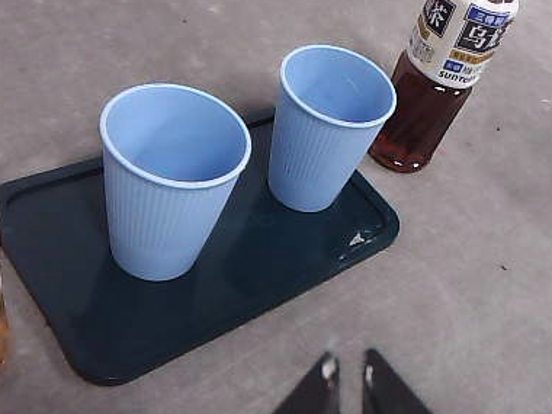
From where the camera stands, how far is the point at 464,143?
0.627 m

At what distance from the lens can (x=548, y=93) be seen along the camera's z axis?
724mm

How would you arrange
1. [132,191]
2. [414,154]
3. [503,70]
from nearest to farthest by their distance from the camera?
[132,191]
[414,154]
[503,70]

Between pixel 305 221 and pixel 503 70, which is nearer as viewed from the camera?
pixel 305 221

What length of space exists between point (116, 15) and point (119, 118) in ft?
0.864

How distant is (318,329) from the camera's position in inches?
17.86

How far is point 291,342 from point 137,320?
0.099m

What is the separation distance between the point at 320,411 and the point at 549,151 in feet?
2.060

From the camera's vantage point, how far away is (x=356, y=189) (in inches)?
21.39

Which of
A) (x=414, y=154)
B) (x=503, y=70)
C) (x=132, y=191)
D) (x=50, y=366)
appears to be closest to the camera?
(x=132, y=191)

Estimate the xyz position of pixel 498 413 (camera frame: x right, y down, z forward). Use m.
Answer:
(0.153, 0.143, 0.442)

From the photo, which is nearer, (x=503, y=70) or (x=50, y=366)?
(x=50, y=366)

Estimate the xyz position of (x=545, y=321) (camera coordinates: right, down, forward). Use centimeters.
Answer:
(21.4, 9.2, 50.5)

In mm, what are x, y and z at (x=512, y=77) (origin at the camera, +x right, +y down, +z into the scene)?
(267, -147, 727)

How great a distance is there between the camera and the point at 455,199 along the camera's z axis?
0.571m

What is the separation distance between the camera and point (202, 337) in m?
0.423

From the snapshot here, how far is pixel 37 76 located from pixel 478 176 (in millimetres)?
385

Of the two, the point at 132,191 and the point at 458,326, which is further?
the point at 458,326

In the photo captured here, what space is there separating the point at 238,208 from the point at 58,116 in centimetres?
15.3

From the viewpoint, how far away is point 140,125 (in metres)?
0.410

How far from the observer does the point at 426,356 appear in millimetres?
458

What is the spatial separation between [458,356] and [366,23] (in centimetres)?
40.0

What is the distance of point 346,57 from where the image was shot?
480mm
